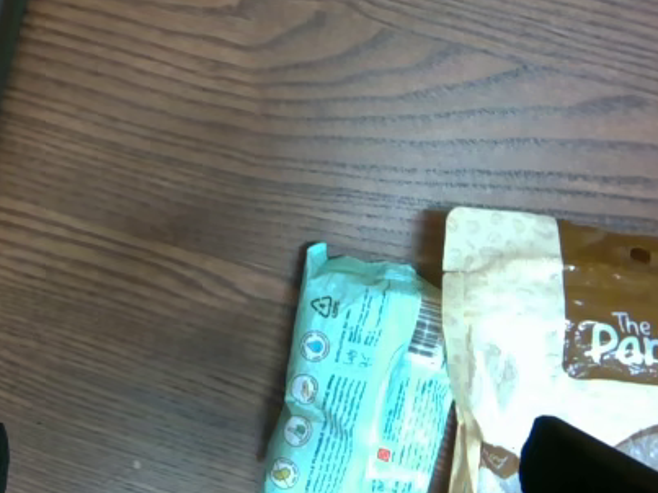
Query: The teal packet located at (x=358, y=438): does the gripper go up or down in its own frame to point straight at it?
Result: down
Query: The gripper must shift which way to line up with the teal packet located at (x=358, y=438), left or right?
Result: right
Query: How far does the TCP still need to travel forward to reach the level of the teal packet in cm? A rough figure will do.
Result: 10 cm
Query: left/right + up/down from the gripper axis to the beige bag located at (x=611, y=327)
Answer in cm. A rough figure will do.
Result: right by 13 cm, down by 4 cm
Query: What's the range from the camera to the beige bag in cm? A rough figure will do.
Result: 20 cm
